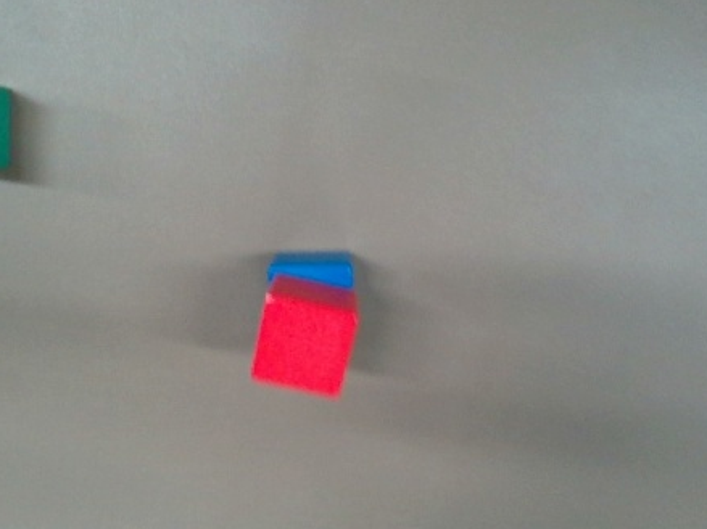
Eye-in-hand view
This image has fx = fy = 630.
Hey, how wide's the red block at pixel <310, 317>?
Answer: 5.0 cm.
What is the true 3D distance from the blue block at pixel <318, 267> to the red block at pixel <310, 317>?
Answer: 5.3 cm.
